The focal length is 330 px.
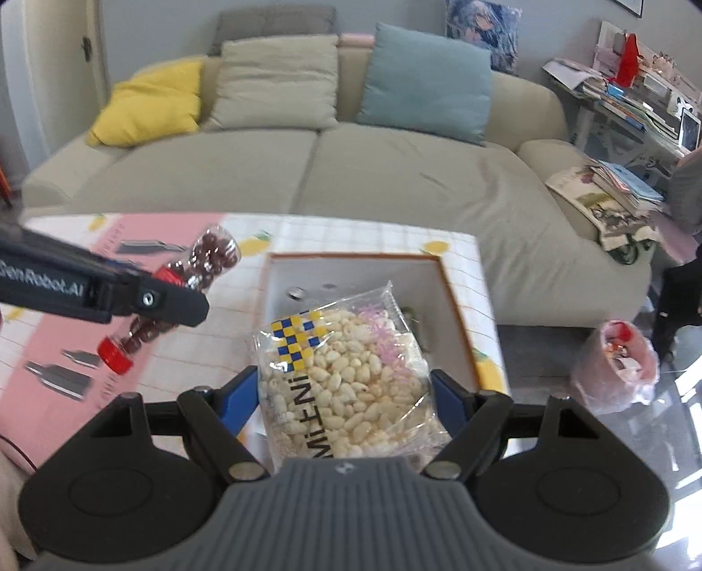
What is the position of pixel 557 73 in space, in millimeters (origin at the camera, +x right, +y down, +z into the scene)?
(845, -875, 971)

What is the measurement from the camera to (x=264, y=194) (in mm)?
718

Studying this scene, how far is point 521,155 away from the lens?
1.064m

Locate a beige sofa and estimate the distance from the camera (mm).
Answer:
(351, 181), 755 mm

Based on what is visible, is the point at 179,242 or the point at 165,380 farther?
the point at 179,242

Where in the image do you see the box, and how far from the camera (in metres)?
(438, 321), 0.398 metres

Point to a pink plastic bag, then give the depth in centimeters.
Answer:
[615,365], 62.6 centimeters

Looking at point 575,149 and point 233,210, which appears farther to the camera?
point 575,149

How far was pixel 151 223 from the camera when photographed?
621 millimetres

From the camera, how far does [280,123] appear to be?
0.959 m

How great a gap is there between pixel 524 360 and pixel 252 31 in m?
1.519

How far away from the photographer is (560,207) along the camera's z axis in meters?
0.804

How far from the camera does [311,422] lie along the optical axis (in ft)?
0.391

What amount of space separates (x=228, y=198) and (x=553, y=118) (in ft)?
4.082

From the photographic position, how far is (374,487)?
0.050m

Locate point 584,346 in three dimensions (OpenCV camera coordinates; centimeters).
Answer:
(65.0, 16.4, 75.6)

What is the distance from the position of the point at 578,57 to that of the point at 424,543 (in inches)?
68.10

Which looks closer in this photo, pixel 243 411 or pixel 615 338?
pixel 243 411

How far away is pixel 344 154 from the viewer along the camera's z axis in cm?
85.5

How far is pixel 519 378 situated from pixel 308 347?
91.6 centimetres
